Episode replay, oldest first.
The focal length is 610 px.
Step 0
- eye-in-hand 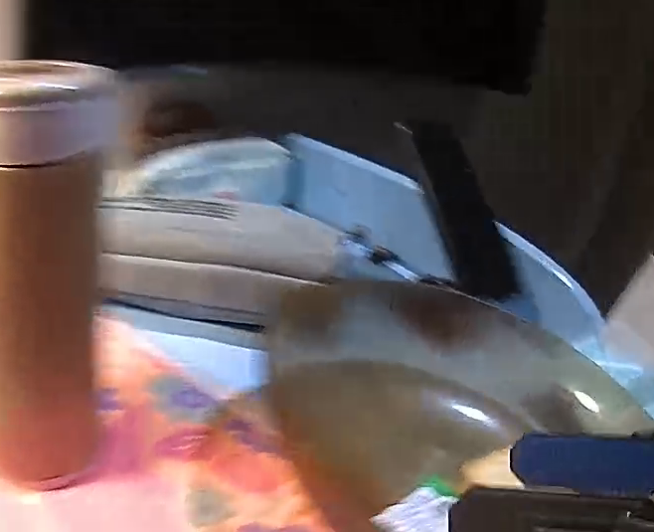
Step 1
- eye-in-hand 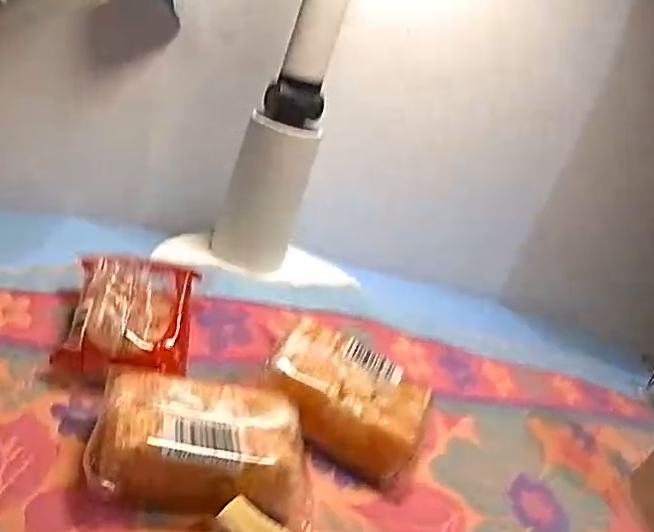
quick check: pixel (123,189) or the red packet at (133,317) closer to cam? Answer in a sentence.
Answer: Between the red packet at (133,317) and pixel (123,189), the nearer to the camera turns out to be the red packet at (133,317).
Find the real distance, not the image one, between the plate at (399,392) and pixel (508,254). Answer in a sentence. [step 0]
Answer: The estimated distance from pixel (508,254) to the plate at (399,392) is 0.186 m.
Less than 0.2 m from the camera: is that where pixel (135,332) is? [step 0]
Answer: no
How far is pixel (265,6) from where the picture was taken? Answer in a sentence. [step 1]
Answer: The z-distance from the camera to pixel (265,6) is 0.409 m.
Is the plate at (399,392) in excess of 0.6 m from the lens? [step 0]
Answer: no
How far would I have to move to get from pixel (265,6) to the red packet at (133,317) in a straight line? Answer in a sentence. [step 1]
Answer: As the crow flies, pixel (265,6) to the red packet at (133,317) is 0.260 m.
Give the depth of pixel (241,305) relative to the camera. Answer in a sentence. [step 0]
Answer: The range from the camera to pixel (241,305) is 0.421 m.
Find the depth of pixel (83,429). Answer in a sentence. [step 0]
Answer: From the look of it, pixel (83,429) is 0.271 m from the camera.
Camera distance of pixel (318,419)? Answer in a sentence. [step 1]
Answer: Relative to the camera, pixel (318,419) sits at a depth of 0.265 m.
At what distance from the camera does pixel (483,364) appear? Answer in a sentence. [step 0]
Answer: Seen from the camera, pixel (483,364) lies at a depth of 0.429 m.
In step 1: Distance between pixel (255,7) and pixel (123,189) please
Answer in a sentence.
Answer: The actual distance between pixel (255,7) and pixel (123,189) is close to 0.168 m.
